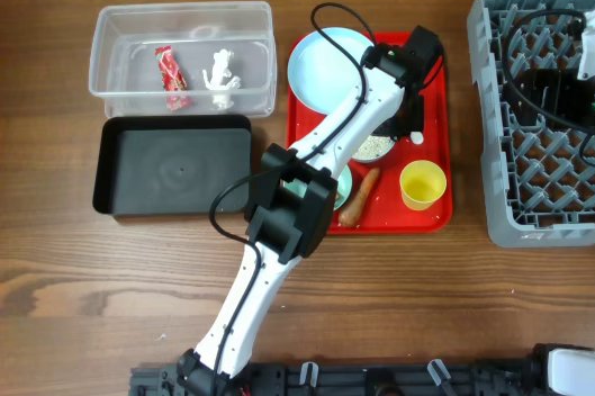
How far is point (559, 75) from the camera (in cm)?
57.7
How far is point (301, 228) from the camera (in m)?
0.588
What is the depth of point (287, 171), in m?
0.612
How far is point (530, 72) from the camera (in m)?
0.590
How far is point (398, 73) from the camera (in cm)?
66.0
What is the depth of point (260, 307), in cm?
65.1
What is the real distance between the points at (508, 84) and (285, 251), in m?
0.348
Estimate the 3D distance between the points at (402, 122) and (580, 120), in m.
0.297
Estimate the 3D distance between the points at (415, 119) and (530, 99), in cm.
27.3
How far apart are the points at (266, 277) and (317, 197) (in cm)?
13.8
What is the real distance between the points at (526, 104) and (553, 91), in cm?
3.2
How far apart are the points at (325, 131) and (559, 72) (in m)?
0.275
